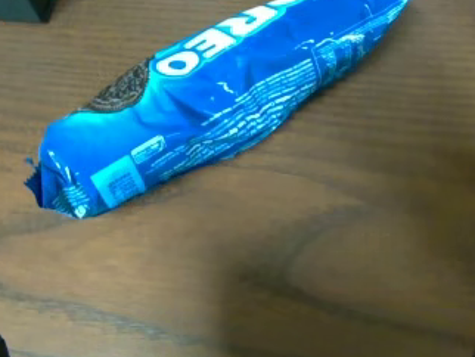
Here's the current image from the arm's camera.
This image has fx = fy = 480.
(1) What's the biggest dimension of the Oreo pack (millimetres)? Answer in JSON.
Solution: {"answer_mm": 174}
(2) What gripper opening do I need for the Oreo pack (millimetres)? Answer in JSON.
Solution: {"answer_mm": 52}
